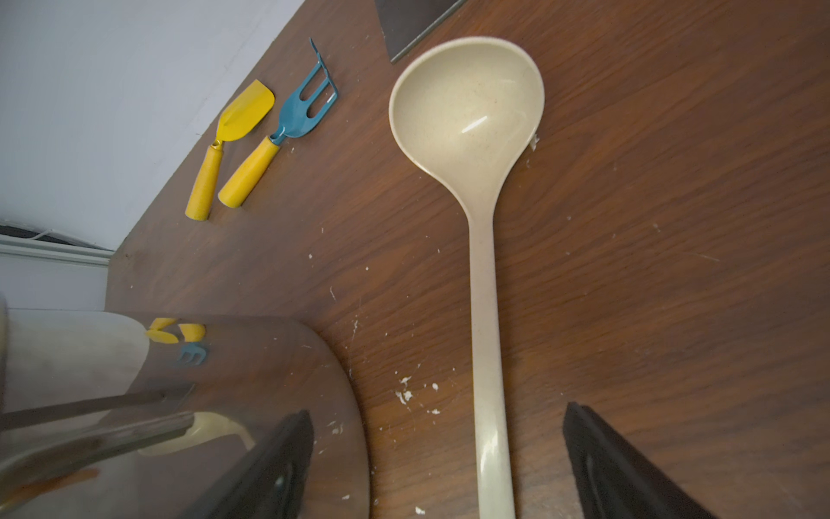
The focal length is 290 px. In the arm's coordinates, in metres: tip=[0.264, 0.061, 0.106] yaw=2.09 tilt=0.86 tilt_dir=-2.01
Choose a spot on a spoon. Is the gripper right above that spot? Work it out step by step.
Spoon: pixel (468, 94)
Spot straight below the gripper: (517, 383)
Offset right in the picture: about -0.013 m
Offset up in the picture: about 0.167 m
Picture right, in the arm's axes = (cos(yaw), sin(yaw)) = (cos(2.09), sin(2.09)) = (-0.496, 0.868)
Picture up, in the arm's axes = (-sin(yaw), cos(yaw)) = (-0.868, -0.496)
Move = offset right * picture right + offset up * picture up = -0.013 * (-0.496, 0.868) + 0.167 * (-0.868, -0.496) = (-0.139, -0.094) m
Goal = tip + move = (0.264, 0.061) + (-0.139, -0.094) = (0.125, -0.033) m
Distance to move = sqrt((-0.139)^2 + (-0.094)^2) = 0.168 m
Lined up (within 0.02 m)? 0.168 >= 0.02, so no
